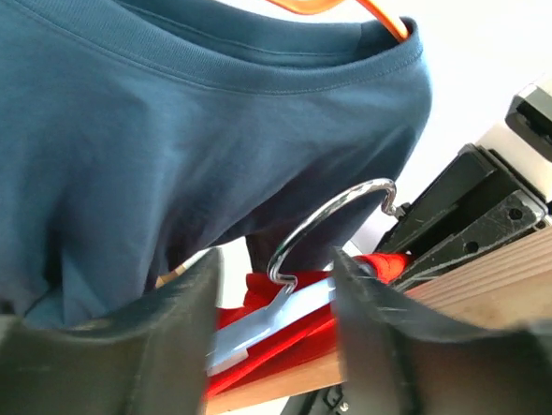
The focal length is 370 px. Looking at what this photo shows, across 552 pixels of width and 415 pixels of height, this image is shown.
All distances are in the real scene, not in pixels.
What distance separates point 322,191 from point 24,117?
24.1 cm

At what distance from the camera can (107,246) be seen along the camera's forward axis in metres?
0.259

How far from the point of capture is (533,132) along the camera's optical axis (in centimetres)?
22.1

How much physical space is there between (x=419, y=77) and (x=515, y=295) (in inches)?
5.99

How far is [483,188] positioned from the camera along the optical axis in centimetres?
23.9

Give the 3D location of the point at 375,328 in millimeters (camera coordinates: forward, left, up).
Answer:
(77, -21, -26)

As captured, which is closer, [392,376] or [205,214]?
[392,376]

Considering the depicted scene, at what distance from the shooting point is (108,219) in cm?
24.0

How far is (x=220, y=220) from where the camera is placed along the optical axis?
12.77 inches

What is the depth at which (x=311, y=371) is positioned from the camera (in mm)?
197

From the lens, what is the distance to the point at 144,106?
0.170 m

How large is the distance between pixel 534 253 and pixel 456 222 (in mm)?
116

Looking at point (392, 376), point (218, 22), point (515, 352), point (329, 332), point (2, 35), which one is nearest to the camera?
point (515, 352)

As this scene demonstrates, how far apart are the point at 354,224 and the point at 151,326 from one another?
0.269 m

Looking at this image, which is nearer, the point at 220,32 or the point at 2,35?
the point at 2,35

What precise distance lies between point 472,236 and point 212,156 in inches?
6.93

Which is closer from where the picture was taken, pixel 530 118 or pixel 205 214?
pixel 530 118

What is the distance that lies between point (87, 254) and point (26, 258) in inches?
1.56

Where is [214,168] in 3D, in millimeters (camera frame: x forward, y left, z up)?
(246, 41, 26)

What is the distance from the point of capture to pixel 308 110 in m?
0.223

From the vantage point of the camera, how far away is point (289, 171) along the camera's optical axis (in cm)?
29.9

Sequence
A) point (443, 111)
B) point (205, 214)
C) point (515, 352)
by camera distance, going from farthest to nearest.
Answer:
point (443, 111) → point (205, 214) → point (515, 352)

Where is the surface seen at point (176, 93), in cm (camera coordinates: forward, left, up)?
(17.2, 4.7, 5.3)
